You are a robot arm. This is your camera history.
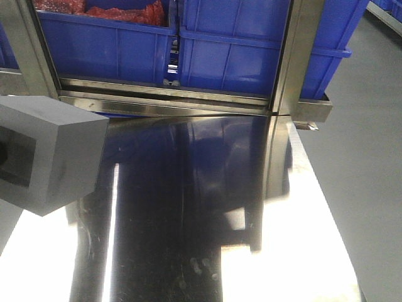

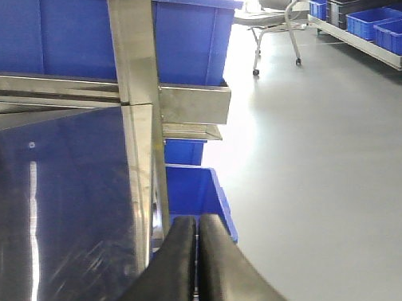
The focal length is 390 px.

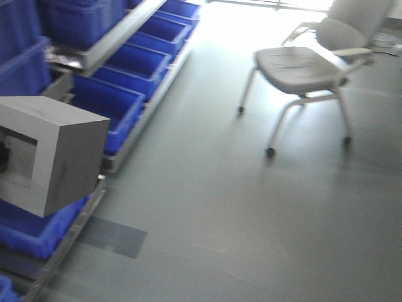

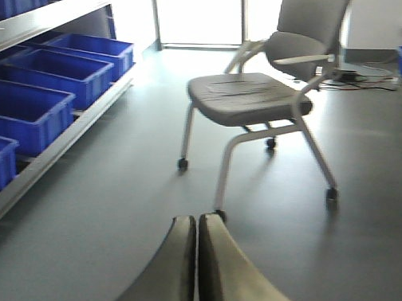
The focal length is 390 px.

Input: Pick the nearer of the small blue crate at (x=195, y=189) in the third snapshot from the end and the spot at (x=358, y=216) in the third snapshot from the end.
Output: the small blue crate at (x=195, y=189) in the third snapshot from the end
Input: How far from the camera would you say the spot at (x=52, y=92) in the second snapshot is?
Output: ~0.68 m
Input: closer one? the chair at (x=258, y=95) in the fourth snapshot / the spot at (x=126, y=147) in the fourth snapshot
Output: the chair at (x=258, y=95) in the fourth snapshot
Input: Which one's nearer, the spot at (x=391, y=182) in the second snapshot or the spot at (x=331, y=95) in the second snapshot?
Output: the spot at (x=391, y=182) in the second snapshot
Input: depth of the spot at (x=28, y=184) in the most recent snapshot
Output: ~1.59 m
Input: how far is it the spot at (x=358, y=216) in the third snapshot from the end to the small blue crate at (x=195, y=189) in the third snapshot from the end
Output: ~0.77 m
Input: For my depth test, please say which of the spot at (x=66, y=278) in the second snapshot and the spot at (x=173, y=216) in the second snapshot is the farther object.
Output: the spot at (x=173, y=216) in the second snapshot
